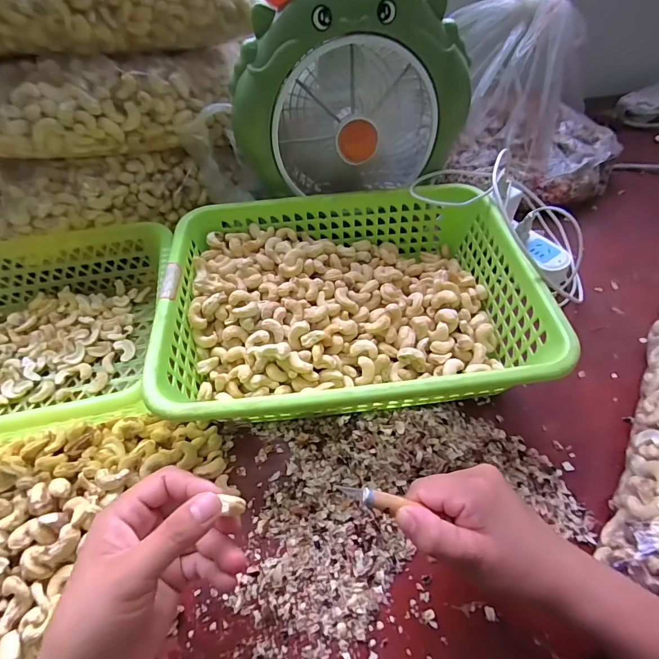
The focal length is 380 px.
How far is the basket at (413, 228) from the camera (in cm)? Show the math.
Opposite edges: (143, 375), (578, 337)
Real span ≈ 44.8 cm
Span in the image = √((578 - 143)² + (375 - 337)²) = 437 px
Distance = focal length × real span / span in the image = 380 × 44.8 / 437 = 39.0 cm
